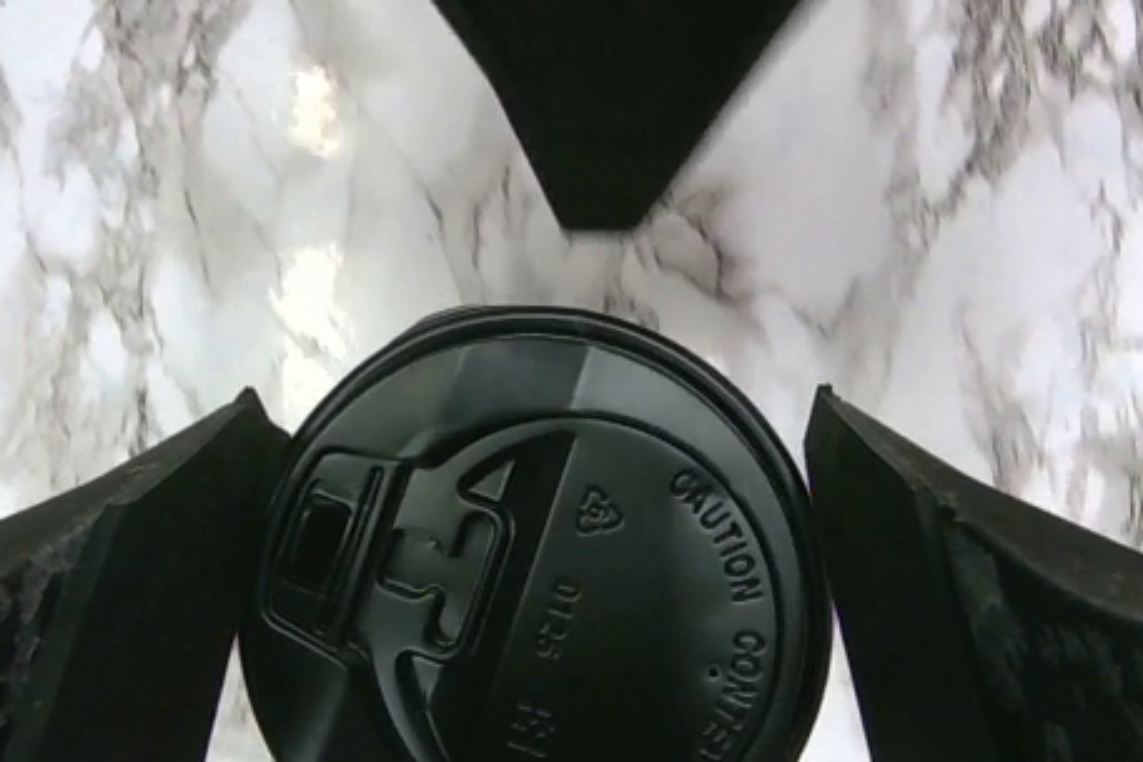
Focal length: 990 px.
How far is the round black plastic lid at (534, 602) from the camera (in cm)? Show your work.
Actual size ≈ 7.9 cm
Edge pixels: (254, 602), (828, 602)
Apparent size = 828 − 254 = 574 px
Depth = focal length × actual size ÷ apparent size = 990 × 7.9 ÷ 574 = 13.6 cm
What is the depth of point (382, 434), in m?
0.14
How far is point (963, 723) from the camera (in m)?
0.09
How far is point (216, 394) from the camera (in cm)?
26.3
